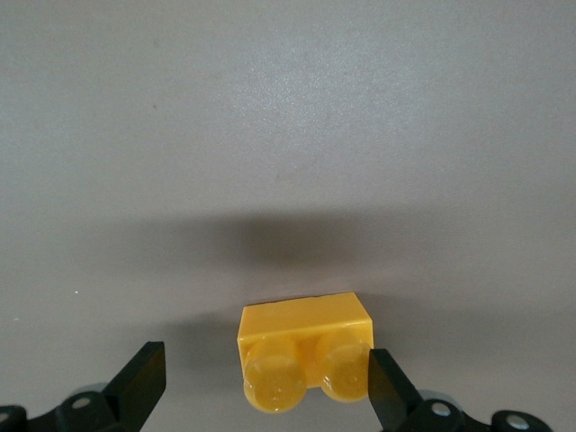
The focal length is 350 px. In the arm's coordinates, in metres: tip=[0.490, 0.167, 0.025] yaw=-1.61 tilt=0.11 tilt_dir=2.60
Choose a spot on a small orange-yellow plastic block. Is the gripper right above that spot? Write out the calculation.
Small orange-yellow plastic block: pixel (299, 344)
Where the gripper would land: (268, 351)
Offset right in the picture ≈ 0.015 m
Offset up in the picture ≈ 0.008 m
Picture right, in the arm's axes = (cos(yaw), sin(yaw)) = (cos(-1.61), sin(-1.61)) = (-0.039, -0.999)
Picture up, in the arm's axes = (-sin(yaw), cos(yaw)) = (0.999, -0.039)
Move = offset right × picture right + offset up × picture up = 0.015 × (-0.039, -0.999) + 0.008 × (0.999, -0.039) = (0.007, -0.015) m
New position = tip + move = (0.490, 0.167) + (0.007, -0.015) = (0.497, 0.152) m
Length of the move = √(0.007² + (-0.015)²) = 0.017 m
Lined up (within 0.02 m)? 0.017 < 0.02, so yes
